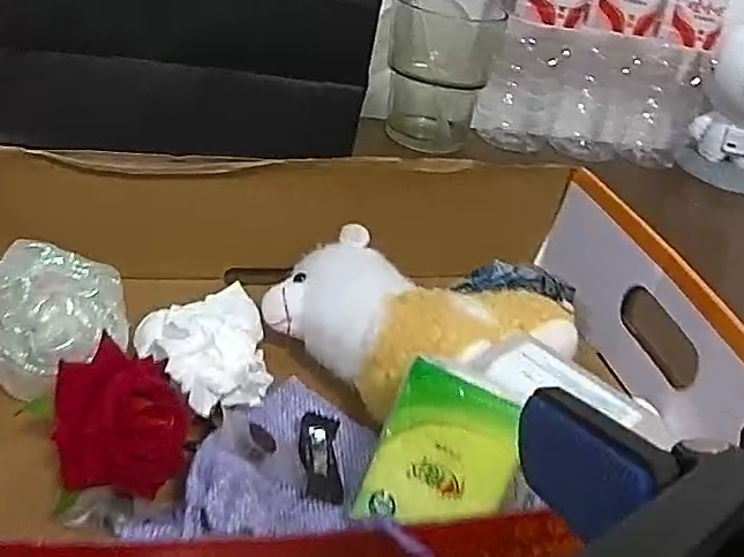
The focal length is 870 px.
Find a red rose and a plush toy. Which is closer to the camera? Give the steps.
Red rose: at (120, 413), depth ≈ 28.7 cm
Plush toy: at (351, 305), depth ≈ 35.9 cm
Depths: 28.7 < 35.9
Closer to the camera: red rose
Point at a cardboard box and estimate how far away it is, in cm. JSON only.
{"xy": [183, 231], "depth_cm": 42.9}
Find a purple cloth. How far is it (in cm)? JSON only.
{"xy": [228, 497], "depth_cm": 28.5}
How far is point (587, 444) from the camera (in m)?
0.11
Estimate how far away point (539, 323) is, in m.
0.35
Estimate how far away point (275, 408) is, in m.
0.34
